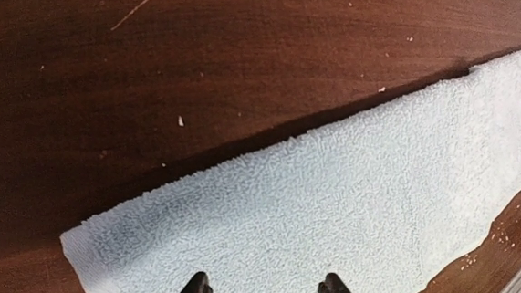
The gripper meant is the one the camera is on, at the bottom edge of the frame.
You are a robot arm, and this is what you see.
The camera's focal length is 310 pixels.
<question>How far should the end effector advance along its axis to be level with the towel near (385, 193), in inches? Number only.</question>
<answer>3.3</answer>
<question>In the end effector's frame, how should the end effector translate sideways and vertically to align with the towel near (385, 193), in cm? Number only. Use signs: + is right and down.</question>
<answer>(+7.5, +2.3)</answer>
